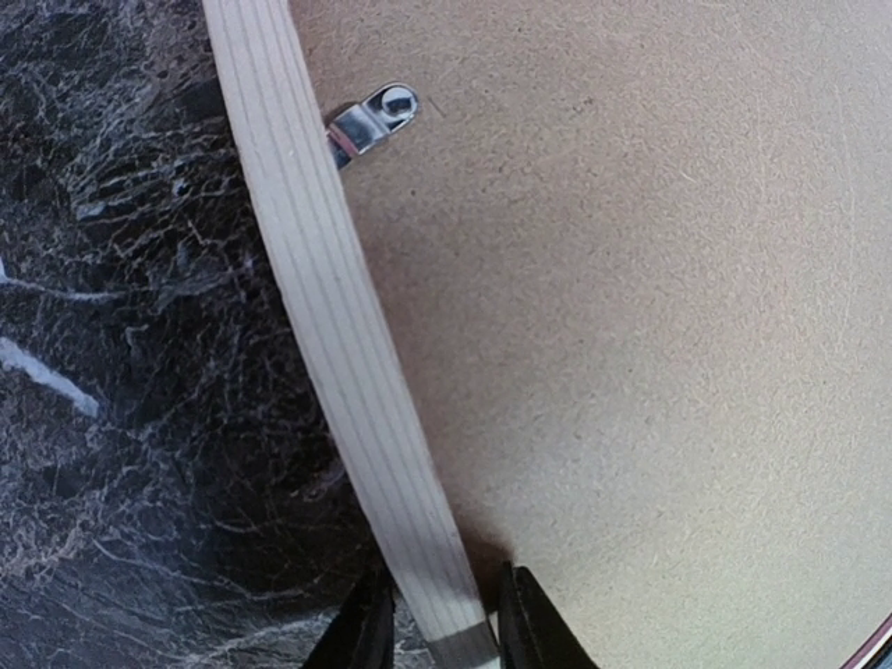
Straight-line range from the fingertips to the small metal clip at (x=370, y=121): 0.10 m.
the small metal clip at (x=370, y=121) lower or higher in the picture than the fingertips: Higher.
